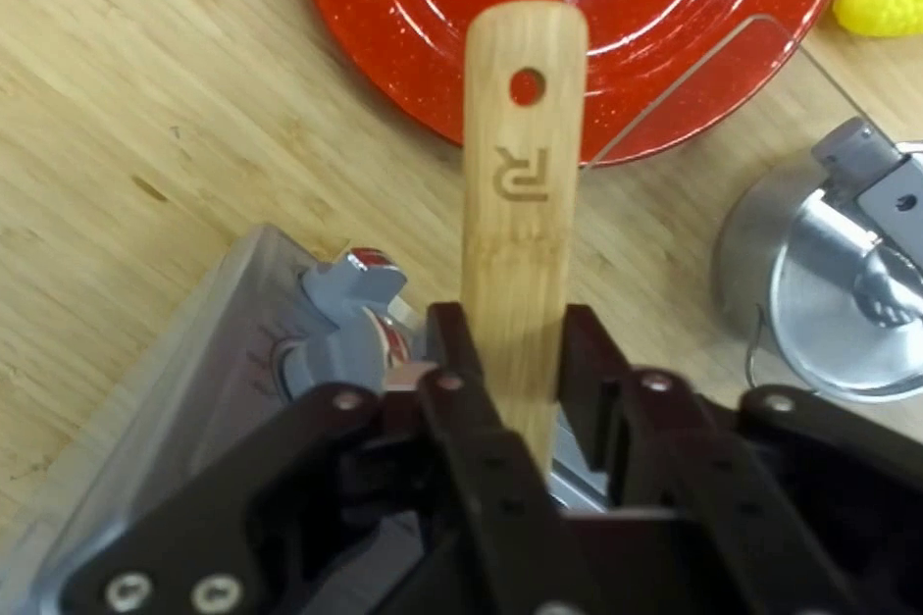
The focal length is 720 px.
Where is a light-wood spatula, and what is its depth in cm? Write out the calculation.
Position in the image: (525, 174)
Edge pixels: (462, 235), (570, 242)
Size in the image = √((570 − 462)² + (242 − 235)²) = 108 px
Real size ≈ 2.3 cm
Depth = focal length × real size ÷ size in the image = 720 × 2.3 ÷ 108 = 15.3 cm
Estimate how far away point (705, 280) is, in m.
0.382
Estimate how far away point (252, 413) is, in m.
0.158
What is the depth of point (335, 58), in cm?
33.7
